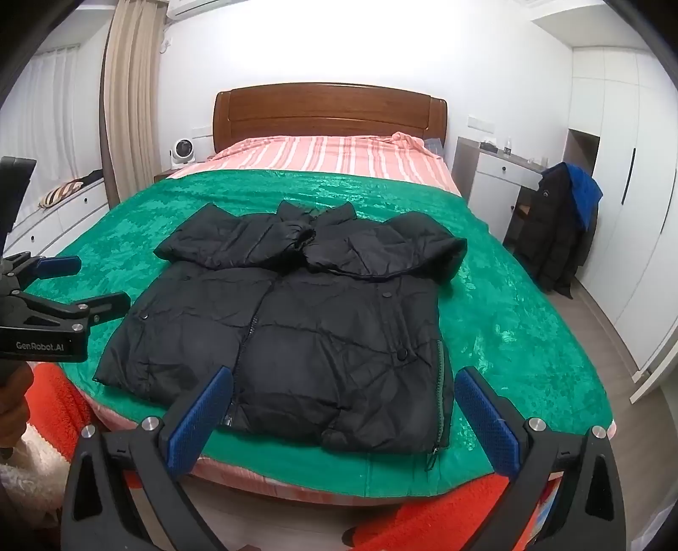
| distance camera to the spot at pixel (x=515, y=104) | 57 in |
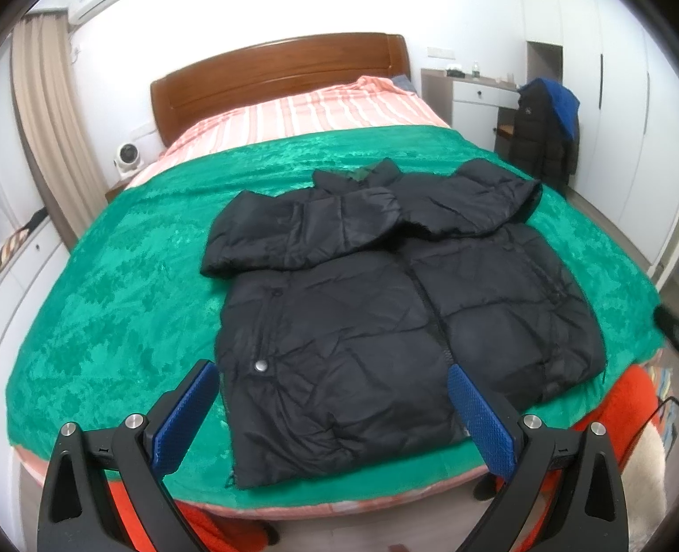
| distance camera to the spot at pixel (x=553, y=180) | 55 in |
